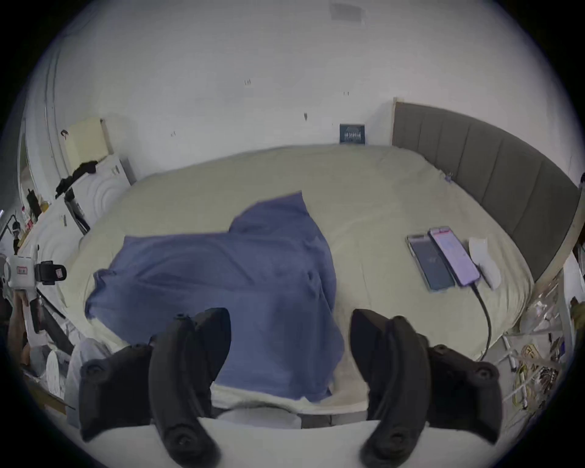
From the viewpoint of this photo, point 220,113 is 0.90 m away.
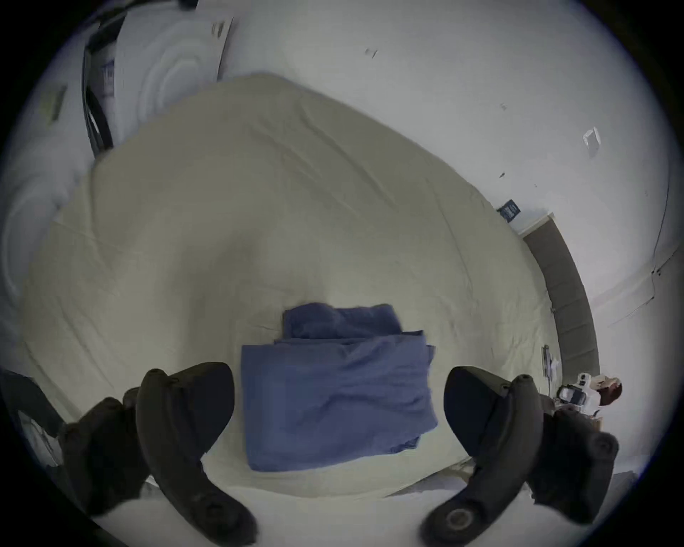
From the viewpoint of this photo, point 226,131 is 0.30 m away.
